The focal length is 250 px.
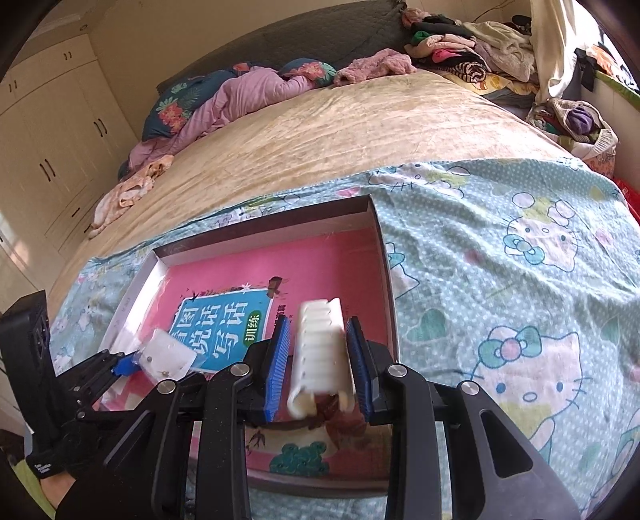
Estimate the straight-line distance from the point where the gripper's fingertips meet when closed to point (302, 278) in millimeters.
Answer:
93

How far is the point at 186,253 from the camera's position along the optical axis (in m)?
0.288

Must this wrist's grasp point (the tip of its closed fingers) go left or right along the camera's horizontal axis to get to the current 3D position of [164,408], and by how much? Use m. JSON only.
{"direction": "left", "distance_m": 0.047}

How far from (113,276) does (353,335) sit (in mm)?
507

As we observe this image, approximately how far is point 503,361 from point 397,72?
127.8 cm

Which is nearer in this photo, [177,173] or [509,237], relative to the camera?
[509,237]

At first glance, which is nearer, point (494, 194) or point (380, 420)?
point (380, 420)

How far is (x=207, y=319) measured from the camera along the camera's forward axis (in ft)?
0.702

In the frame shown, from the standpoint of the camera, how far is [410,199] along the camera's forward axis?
9.58 inches

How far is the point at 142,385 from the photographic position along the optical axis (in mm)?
177

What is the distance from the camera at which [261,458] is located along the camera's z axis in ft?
0.387

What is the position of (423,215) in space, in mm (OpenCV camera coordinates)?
(106, -48, 227)

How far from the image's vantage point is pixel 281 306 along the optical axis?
20.2cm

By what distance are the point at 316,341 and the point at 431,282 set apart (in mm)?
107

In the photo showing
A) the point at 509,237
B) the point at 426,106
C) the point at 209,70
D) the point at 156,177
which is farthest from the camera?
the point at 209,70

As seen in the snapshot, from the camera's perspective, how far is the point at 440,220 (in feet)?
0.702

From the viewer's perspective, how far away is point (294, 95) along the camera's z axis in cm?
107.9

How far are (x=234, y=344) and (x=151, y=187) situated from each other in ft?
3.025

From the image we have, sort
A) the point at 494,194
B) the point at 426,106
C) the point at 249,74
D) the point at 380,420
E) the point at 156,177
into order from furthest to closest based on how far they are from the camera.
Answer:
1. the point at 249,74
2. the point at 156,177
3. the point at 426,106
4. the point at 494,194
5. the point at 380,420

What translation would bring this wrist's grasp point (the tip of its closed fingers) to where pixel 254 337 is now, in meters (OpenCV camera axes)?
(-0.052, 0.023, 0.057)

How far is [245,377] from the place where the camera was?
0.239ft

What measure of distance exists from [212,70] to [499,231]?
2.163 metres

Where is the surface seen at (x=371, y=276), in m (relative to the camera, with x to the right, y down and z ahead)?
(0.044, 0.011, 0.197)

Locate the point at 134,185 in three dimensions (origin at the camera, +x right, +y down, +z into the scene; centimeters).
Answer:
(-80.2, -33.6, 81.1)

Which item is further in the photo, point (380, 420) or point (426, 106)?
point (426, 106)

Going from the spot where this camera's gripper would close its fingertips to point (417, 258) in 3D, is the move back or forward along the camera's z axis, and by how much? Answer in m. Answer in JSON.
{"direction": "forward", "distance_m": 0.065}

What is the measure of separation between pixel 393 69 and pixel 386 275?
4.058 feet
